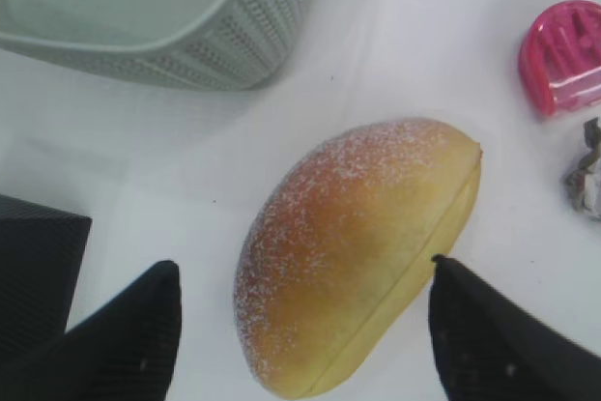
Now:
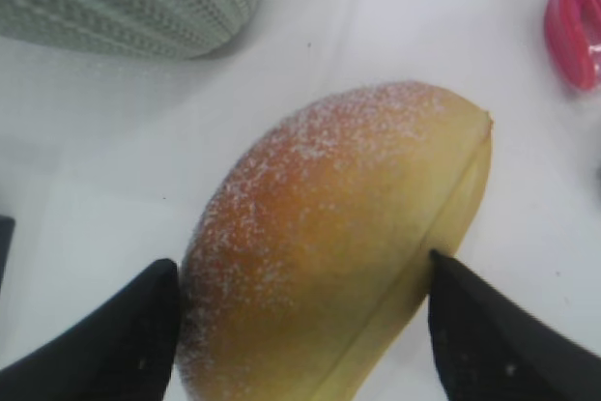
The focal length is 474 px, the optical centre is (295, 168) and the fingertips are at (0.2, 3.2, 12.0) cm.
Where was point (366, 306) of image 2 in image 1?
[384, 286]
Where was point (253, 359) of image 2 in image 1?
[299, 323]
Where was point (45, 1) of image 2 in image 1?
[159, 61]
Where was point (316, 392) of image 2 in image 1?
[345, 347]
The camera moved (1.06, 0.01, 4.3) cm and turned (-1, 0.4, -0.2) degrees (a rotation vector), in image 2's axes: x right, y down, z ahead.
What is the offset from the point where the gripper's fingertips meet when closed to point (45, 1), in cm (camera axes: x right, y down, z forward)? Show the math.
Same point in image 1: (159, 61)
Lens distortion: small
Corrected for the turn = (159, 61) rotated by (1, -0.4, 0.2) degrees = (155, 52)
Shift in x = 155 - 45 = 110 px
Pixels from centre = 155 - 295 = -140 px
Depth = (focal length · move right - pixels from centre · move ahead) / shift = (474 · 1.06 - (-140) · 4.3) / 110 = (502.44 - (-602)) / 110 = 1104.44 / 110 = 10.0 cm
Right of the camera = (x - centre x) · depth / focal length = (45 - 295) · 10.0 / 474 = -5.3 cm
Down from the camera = (y - centre y) · depth / focal length = (1 - 168) · 10.0 / 474 = -3.5 cm
Offset = (right, down, depth) - fingertips = (-5.3, -3.5, 10.0) - (0.2, 3.2, 12.0) = (-5.5, -6.7, -2.0) cm
Between the fingers? no
